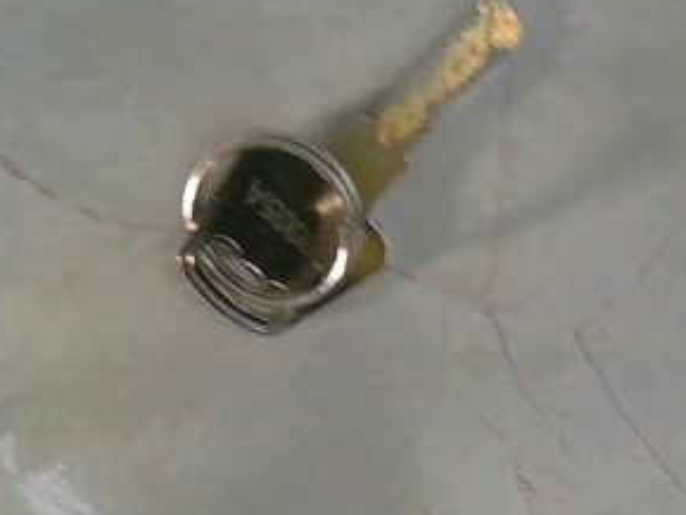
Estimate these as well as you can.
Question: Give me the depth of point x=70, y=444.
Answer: Roughly 5 in.

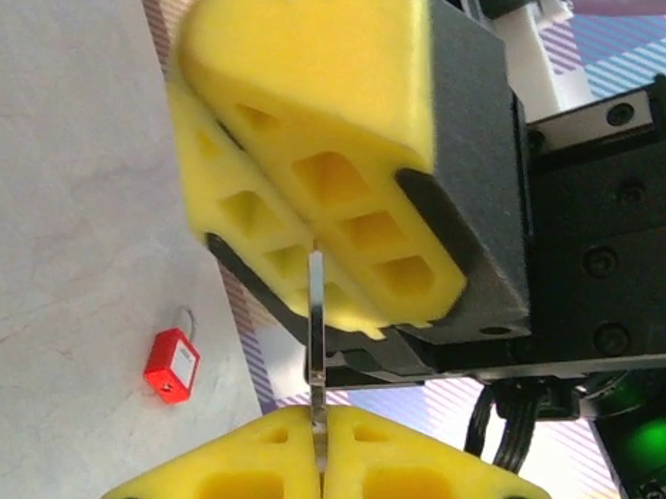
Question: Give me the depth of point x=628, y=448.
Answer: Roughly 8 in.

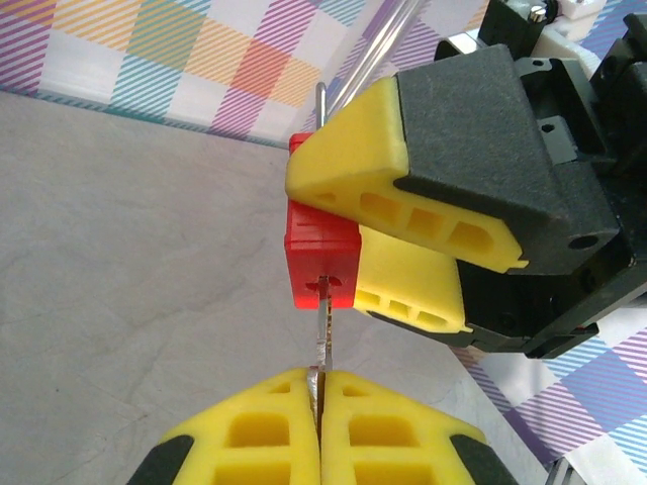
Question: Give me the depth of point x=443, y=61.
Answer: Roughly 4 in.

